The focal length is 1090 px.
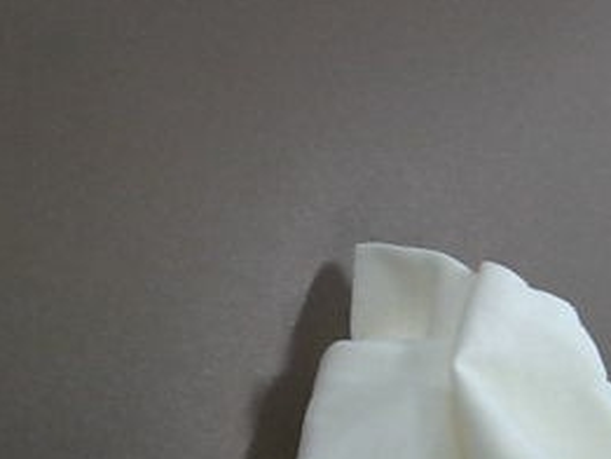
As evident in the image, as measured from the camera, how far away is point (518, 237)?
0.27m

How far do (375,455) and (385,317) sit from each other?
0.108ft

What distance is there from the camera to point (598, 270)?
27.7 centimetres

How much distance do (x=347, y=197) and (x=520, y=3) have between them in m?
0.09

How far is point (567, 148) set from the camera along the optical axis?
287 mm

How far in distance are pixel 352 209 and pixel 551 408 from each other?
0.202 feet

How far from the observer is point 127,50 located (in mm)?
231

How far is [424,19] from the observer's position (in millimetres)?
277

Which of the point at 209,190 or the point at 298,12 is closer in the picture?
the point at 209,190

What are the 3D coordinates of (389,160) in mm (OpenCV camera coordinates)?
(20, -16, 255)

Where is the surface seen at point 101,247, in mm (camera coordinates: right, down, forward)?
(-39, 3, 211)

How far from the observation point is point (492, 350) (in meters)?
0.22

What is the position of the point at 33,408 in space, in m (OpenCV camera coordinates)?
(-0.048, 0.032, 0.192)

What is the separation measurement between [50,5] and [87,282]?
59mm

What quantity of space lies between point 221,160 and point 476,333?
6.5 centimetres

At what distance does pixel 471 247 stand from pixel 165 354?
8.5cm

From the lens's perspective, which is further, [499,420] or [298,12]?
[298,12]

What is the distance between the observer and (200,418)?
8.17 inches

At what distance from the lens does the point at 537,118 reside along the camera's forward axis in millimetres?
285

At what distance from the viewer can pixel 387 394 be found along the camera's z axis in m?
0.21
